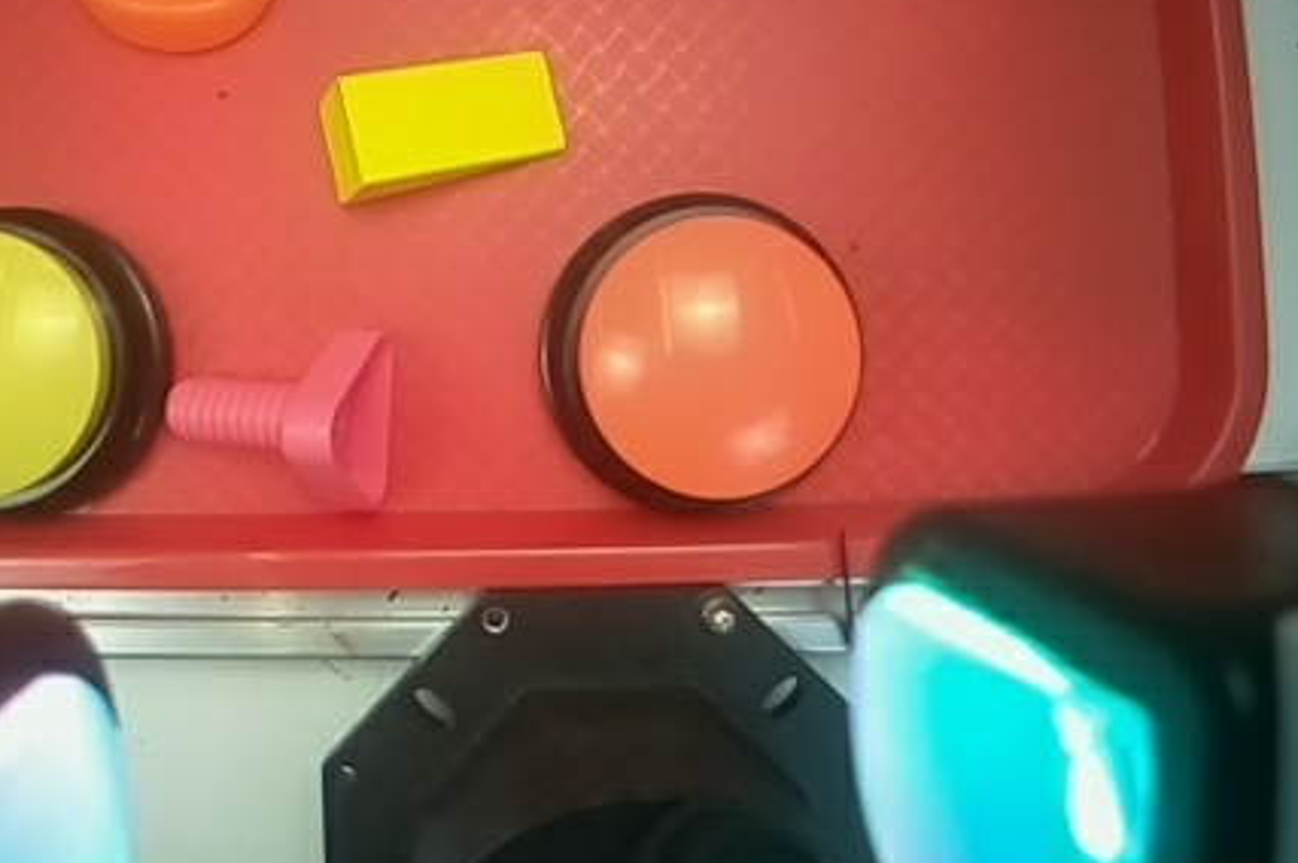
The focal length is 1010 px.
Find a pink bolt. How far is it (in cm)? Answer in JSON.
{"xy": [305, 414], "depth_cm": 24.6}
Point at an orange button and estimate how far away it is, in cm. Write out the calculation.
Position in the image: (709, 357)
Opposite edges: (545, 350), (861, 350)
Apparent span = 861 - 545 = 316 px
Physical span ≈ 8.2 cm
Depth = focal length * physical span / apparent span = 1010 * 8.2 / 316 = 26.2 cm
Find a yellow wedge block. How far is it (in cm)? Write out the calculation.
Position in the image: (442, 129)
Opposite edges: (326, 144), (555, 95)
Apparent span = sqrt((555 - 326)^2 + (144 - 95)^2) = 234 px
Physical span ≈ 6.5 cm
Depth = focal length * physical span / apparent span = 1010 * 6.5 / 234 = 28.1 cm
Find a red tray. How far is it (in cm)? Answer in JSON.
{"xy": [949, 25], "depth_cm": 28.7}
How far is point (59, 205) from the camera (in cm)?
28.4
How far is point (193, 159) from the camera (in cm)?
28.4
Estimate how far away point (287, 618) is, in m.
0.288
